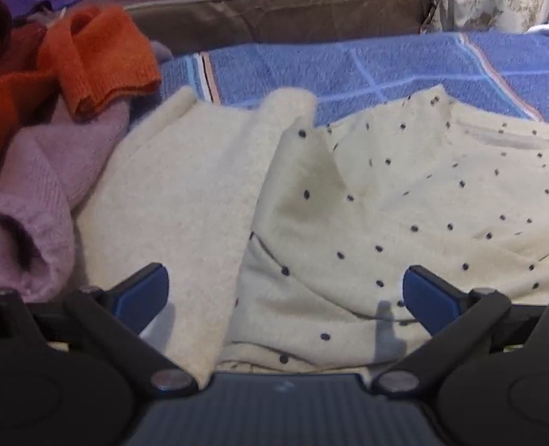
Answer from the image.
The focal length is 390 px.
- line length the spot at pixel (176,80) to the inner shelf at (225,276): Not in the image.
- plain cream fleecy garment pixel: (186,204)
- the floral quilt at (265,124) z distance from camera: Not found.
